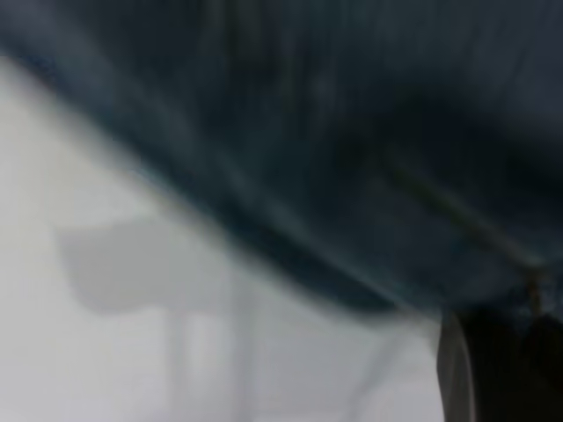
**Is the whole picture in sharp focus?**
No, much of it is blurry.

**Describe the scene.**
A blurry, dark blue piece of what looks like fabric fills the upper part of the view, close to the camera. Below it is a pale, whitish surface with soft grey shadows. A dark shape, probably part of the gripper, is at the lower right.

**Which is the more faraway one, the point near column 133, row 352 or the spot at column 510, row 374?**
The point near column 133, row 352

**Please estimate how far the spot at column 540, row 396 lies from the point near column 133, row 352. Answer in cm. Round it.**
9 cm

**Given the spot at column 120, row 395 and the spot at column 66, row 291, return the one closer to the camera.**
The spot at column 66, row 291

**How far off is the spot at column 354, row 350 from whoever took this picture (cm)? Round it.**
15 cm

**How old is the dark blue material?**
Can't tell from the photo.

